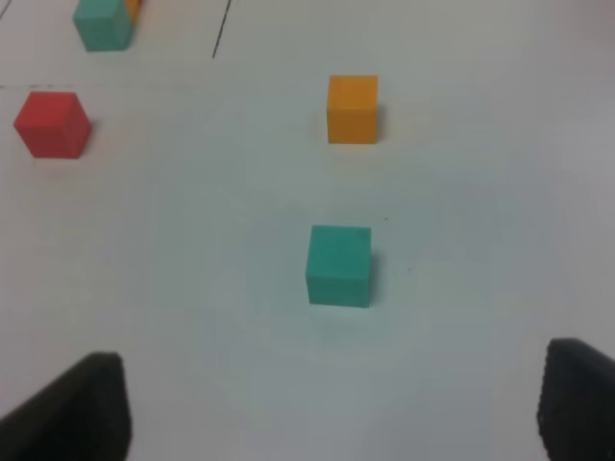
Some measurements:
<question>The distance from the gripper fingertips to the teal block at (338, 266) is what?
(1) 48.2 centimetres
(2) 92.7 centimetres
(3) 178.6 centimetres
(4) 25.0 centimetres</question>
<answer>4</answer>
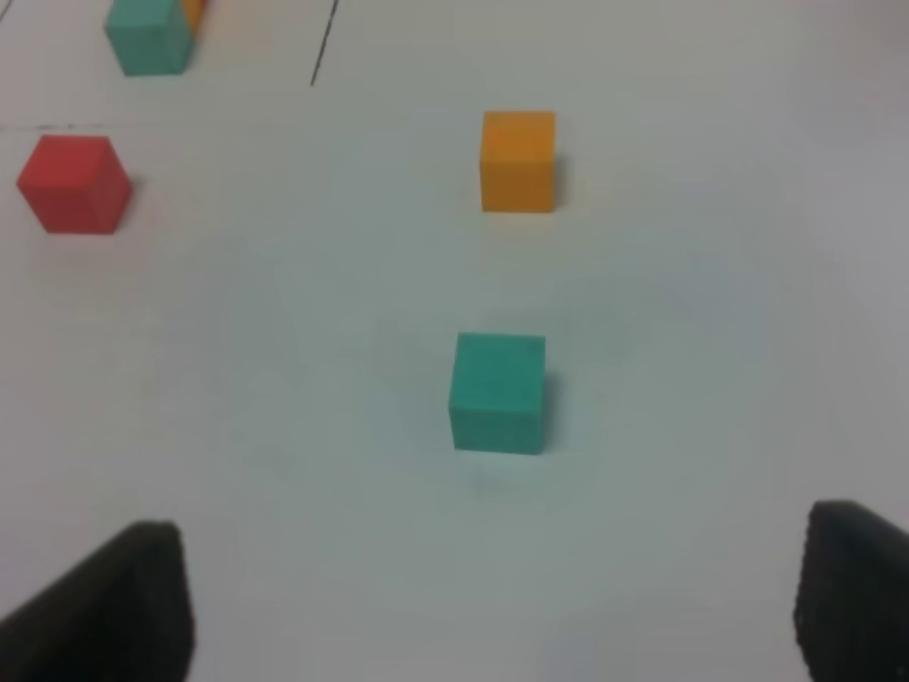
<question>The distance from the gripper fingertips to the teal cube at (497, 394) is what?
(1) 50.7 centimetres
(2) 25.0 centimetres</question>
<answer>2</answer>
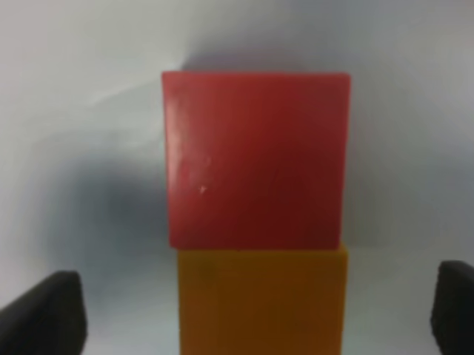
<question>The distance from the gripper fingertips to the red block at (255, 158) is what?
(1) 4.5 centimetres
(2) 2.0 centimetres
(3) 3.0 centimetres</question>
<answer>1</answer>
